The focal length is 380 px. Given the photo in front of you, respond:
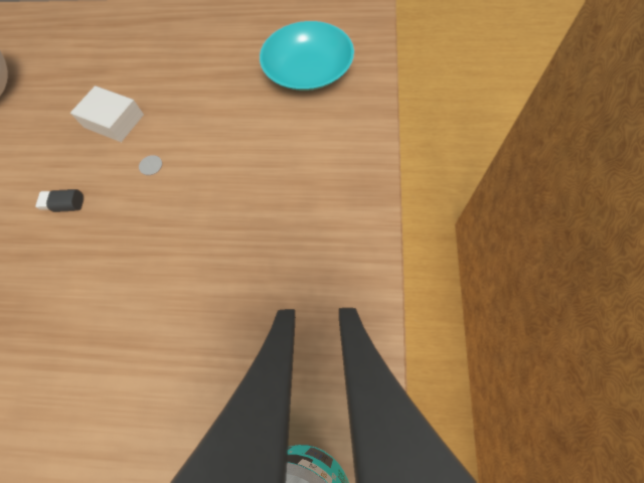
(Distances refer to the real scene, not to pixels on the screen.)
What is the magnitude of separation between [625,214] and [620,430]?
233mm

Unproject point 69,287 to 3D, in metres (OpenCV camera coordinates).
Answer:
(-0.232, 0.042, 0.350)

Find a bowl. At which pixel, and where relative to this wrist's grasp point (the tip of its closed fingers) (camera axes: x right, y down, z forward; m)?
[306,55], offset (-0.017, -0.243, 0.330)

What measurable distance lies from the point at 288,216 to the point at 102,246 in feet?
0.596

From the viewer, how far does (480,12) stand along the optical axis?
144.4cm

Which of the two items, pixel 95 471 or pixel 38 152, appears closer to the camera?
pixel 95 471

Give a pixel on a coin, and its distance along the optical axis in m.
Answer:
(150, 165), 0.398 m

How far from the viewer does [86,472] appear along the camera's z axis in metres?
0.287

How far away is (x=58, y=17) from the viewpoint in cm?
51.2

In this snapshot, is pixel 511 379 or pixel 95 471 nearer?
pixel 95 471

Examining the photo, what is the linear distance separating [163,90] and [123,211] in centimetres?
16.3

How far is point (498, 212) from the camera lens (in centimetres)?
76.3

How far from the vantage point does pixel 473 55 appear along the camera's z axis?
1.355 meters

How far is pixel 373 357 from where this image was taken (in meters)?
0.094

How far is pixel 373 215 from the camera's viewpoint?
0.360m

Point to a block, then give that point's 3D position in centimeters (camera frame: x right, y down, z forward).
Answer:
[108, 114], at (-22.6, -13.5, 40.1)

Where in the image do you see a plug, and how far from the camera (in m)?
(60,200), 0.370 m

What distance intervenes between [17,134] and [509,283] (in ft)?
2.534

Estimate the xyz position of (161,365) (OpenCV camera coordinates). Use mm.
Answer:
(-134, 104, 316)

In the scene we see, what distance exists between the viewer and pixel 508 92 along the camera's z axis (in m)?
1.277
